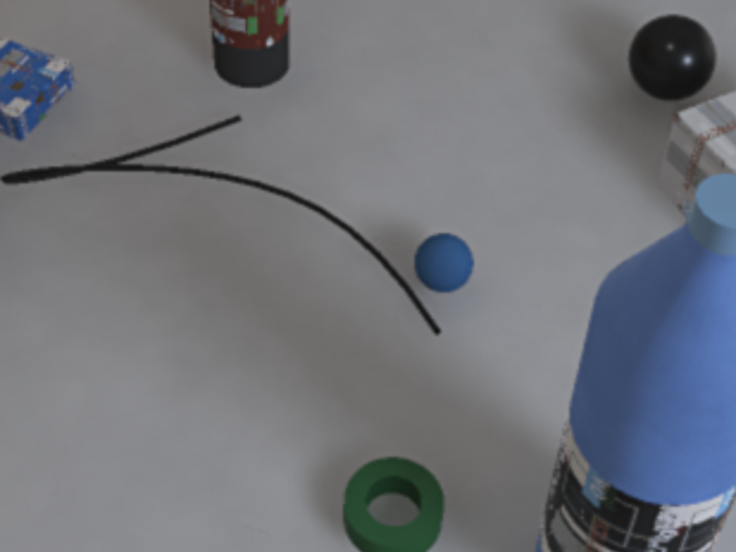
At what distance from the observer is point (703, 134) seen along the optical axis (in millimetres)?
879

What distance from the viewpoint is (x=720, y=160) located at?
0.866 metres

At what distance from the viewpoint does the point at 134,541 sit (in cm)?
75.8

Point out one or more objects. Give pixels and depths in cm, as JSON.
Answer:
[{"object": "ball", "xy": [444, 262], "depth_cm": 85.0}, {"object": "box", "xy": [3, 84], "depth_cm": 96.4}]

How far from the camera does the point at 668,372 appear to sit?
0.542 metres

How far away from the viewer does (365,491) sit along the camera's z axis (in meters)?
0.760

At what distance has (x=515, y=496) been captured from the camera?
2.566 feet

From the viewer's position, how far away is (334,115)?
98.9 centimetres
